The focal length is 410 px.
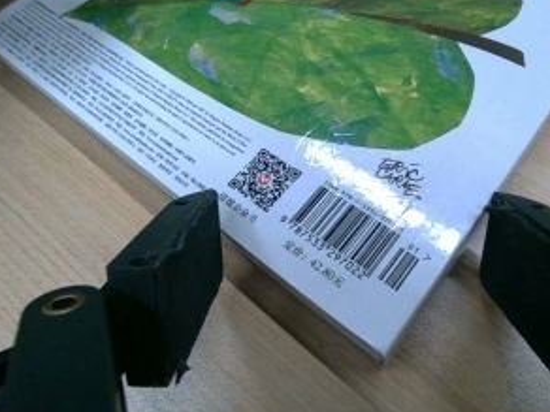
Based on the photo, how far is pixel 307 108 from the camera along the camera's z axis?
0.105m

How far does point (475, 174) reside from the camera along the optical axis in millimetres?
88

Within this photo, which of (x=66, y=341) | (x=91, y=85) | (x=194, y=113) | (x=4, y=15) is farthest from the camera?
(x=4, y=15)

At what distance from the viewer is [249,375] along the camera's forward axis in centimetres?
10.1

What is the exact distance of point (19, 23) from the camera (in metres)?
0.168

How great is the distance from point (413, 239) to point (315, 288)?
23mm

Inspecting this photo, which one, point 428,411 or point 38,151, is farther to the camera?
point 38,151

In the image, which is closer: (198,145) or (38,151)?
(198,145)

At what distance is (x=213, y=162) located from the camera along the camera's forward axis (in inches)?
4.14

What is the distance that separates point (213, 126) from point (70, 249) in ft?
0.190

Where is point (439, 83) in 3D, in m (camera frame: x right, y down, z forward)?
(0.042, -0.031, 0.100)

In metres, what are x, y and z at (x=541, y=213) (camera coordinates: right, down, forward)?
(0.051, 0.001, 0.073)

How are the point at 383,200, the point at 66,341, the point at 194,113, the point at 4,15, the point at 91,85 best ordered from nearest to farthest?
the point at 66,341, the point at 383,200, the point at 194,113, the point at 91,85, the point at 4,15

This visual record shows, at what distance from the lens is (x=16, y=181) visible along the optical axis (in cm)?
14.3

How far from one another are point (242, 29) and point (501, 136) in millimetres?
90

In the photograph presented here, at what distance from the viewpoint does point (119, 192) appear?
0.438ft

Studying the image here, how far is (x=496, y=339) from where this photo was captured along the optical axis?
9.4 centimetres

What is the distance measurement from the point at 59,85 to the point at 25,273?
0.219ft

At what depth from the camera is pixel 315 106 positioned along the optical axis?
0.344 feet

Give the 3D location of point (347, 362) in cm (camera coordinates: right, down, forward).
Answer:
(1.8, 3.8, 9.8)

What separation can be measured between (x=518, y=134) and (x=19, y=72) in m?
0.170

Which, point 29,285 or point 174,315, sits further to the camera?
point 29,285
